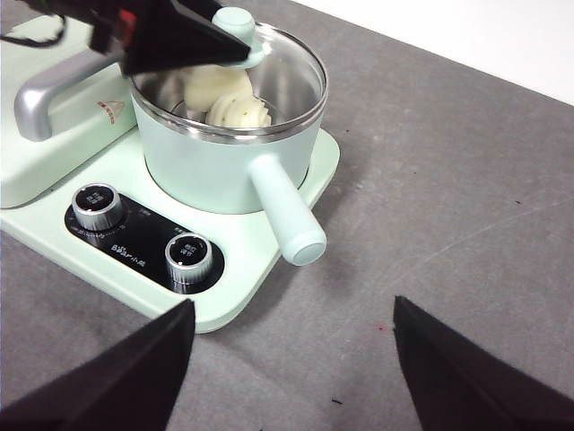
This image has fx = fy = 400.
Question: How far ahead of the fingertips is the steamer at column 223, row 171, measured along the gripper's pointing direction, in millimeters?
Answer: 189

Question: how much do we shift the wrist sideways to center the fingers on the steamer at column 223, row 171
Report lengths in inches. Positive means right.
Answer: -2.1

